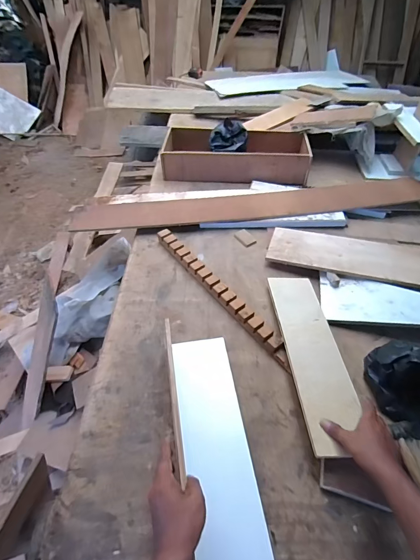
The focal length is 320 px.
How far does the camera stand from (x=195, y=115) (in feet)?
5.42

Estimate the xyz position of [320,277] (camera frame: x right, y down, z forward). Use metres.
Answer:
(0.317, -0.008, 0.928)

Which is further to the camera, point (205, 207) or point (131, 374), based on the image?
point (205, 207)

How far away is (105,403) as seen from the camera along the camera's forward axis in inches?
27.53

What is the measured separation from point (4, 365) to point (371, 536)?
1.83m

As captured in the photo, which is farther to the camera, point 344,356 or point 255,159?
point 255,159

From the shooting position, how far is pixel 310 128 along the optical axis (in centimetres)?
125.7

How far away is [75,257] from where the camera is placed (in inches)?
62.51

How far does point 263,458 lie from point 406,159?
4.076 ft

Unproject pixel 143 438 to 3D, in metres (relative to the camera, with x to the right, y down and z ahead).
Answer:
(-0.134, 0.322, 0.655)

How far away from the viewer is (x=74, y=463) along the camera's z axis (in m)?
0.62

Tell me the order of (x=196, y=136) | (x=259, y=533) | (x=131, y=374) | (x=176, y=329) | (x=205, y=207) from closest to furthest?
(x=259, y=533)
(x=131, y=374)
(x=176, y=329)
(x=205, y=207)
(x=196, y=136)

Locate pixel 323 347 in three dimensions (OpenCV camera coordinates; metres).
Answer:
(0.262, 0.156, 0.745)

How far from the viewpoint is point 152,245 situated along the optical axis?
102.7 centimetres

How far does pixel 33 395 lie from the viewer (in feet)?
3.75

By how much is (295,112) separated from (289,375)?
1220mm

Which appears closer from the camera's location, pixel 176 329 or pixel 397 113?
pixel 176 329

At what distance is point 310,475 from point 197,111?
162.7cm

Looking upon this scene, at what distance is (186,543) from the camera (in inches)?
16.48

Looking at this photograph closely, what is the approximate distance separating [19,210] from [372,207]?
251.7 cm

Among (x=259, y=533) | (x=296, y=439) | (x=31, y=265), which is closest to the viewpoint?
(x=259, y=533)

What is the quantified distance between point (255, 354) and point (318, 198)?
624mm

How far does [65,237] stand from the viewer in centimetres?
214.7
